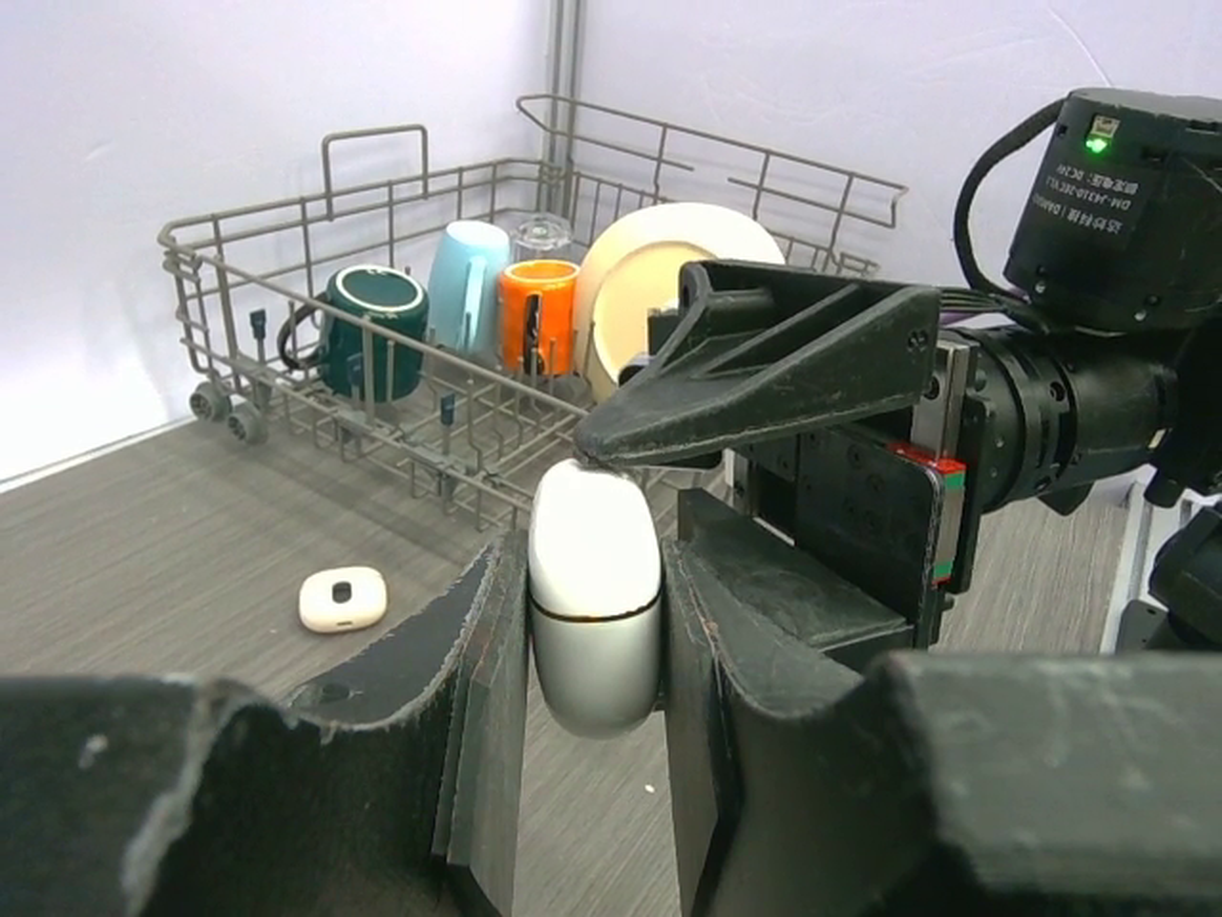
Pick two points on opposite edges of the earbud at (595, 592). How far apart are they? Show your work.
True size ≈ 4.5 cm
Endpoints: (595, 469), (595, 736)
Size in pixels = 736 - 469 = 267 px
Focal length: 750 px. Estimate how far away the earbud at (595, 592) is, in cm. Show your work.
Depth = focal length × true size / size in pixels = 750 × 4.5 / 267 = 12.6 cm
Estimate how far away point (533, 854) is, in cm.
36.6
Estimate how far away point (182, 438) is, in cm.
62.8
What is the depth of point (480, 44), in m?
0.782
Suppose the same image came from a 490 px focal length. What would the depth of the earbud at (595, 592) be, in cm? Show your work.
Depth = focal length × true size / size in pixels = 490 × 4.5 / 267 = 8.3 cm
